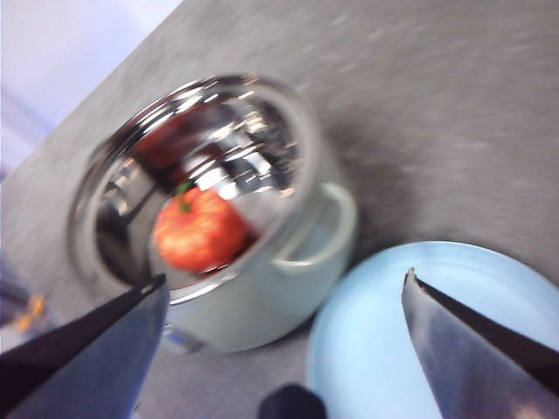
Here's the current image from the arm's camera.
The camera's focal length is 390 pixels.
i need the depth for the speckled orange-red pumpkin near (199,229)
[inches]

Looks like 13 in.

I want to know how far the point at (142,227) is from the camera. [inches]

16 in.

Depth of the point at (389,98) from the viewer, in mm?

Roughly 475 mm from the viewpoint.

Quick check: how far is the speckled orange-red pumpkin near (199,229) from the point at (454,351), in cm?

The distance is about 26 cm.

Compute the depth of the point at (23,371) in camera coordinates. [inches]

The camera is 3 in from the point at (23,371).

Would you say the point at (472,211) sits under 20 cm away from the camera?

Nope

